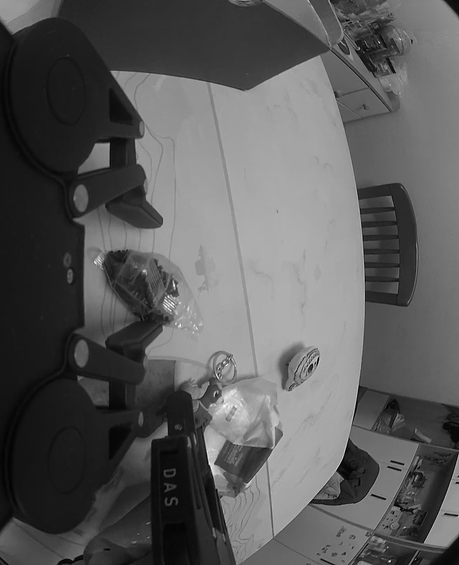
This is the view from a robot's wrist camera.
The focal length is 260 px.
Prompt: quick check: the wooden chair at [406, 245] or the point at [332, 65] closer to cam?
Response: the point at [332, 65]

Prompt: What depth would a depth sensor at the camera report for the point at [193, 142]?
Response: 20.0cm

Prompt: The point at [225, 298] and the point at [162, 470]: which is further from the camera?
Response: the point at [225, 298]

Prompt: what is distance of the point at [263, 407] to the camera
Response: 21.2cm

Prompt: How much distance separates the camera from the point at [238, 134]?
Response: 23.1cm

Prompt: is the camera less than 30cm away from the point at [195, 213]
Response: yes

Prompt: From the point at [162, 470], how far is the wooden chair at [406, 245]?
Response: 100.9cm

